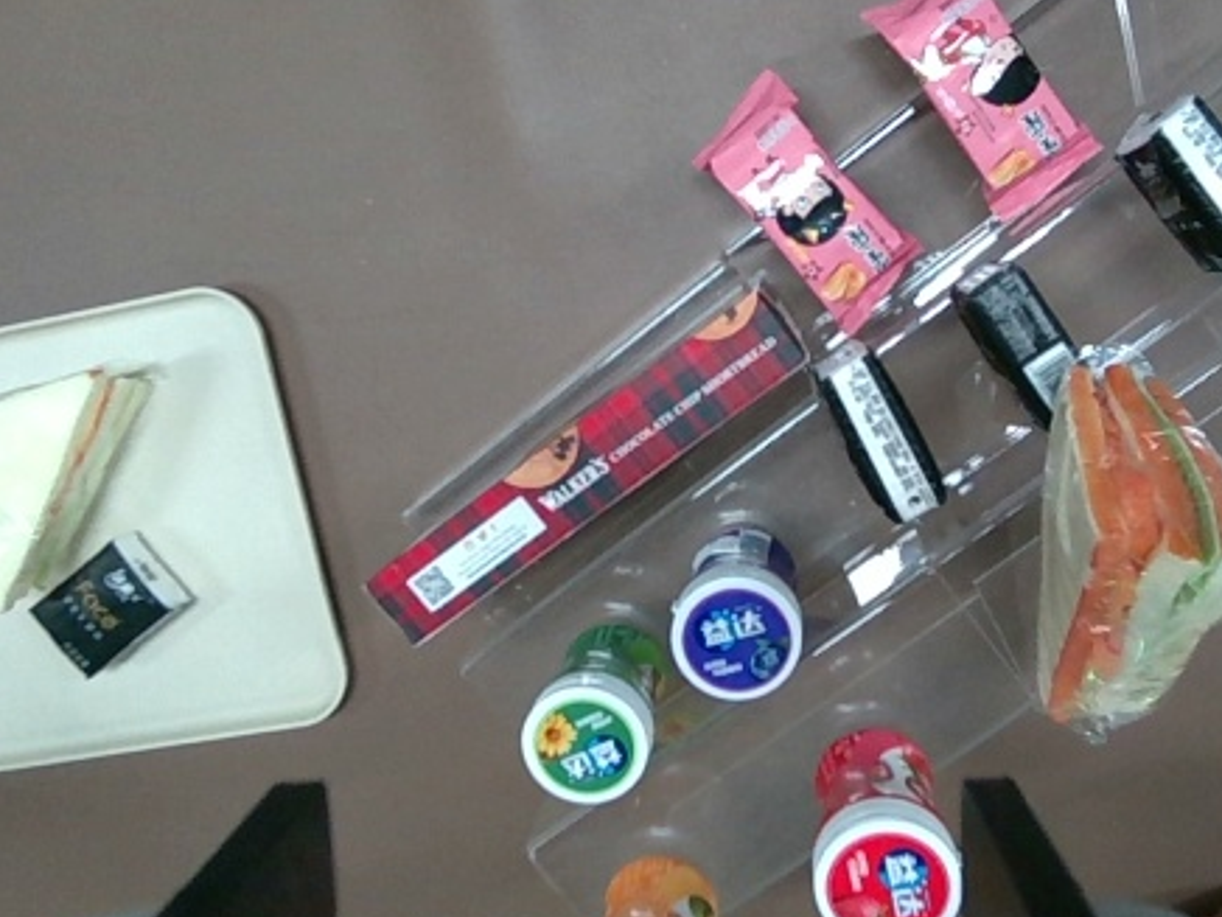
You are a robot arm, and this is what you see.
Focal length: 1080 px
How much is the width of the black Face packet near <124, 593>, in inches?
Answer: 2.1in
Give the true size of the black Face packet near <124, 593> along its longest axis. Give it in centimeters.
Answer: 7.5cm
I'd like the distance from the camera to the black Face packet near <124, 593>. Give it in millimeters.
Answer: 611mm
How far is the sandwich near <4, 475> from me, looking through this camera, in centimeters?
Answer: 60.3cm
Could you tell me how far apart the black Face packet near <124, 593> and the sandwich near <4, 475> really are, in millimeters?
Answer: 93mm
